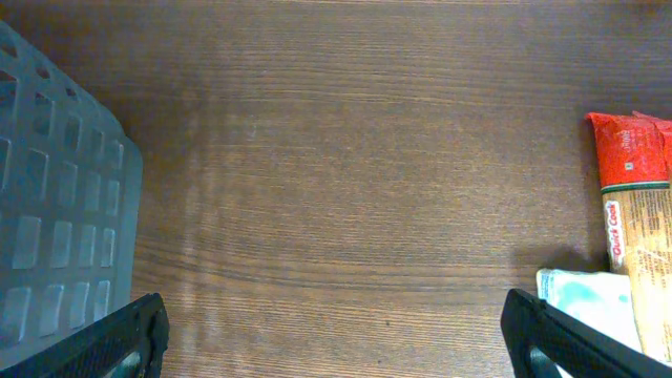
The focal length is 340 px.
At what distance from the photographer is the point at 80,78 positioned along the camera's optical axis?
13.30 inches

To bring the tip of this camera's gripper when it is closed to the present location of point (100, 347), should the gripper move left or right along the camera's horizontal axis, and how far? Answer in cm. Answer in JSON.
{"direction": "left", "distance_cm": 4.9}

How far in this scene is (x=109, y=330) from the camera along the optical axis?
0.074 m

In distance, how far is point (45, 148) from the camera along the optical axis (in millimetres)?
195

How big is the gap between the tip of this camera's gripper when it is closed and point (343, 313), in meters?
0.189

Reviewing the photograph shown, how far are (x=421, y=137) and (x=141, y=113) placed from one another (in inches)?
10.42

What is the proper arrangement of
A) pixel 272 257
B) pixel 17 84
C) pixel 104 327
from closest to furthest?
pixel 104 327 → pixel 17 84 → pixel 272 257

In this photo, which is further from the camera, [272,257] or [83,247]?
[272,257]

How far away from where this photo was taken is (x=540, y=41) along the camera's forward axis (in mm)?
314

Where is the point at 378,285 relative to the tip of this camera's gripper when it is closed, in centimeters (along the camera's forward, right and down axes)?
(18.0, 3.4, 4.3)

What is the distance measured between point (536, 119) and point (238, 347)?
12.46 inches

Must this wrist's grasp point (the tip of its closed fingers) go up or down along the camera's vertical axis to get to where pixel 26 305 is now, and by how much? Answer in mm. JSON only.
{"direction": "down", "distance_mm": 28}

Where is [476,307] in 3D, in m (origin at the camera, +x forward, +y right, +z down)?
(0.267, 0.109, 0.092)

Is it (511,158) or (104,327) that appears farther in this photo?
(511,158)

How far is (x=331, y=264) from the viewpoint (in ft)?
0.924

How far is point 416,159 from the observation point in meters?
0.297

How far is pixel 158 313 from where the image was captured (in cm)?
9.3

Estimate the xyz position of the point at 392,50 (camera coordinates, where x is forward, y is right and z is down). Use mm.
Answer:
(322, 52, -132)

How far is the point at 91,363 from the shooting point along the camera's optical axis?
0.227 feet

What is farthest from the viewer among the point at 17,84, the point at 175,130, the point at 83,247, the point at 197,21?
the point at 197,21

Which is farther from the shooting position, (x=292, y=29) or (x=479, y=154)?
(x=292, y=29)

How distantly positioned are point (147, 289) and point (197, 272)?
45 mm

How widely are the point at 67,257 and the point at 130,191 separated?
0.090 m

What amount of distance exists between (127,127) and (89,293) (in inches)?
6.35

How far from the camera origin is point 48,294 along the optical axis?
19.5 cm

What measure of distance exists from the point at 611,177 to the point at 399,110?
177 millimetres

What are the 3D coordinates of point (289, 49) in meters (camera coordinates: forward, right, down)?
(0.330, -0.047, -0.136)
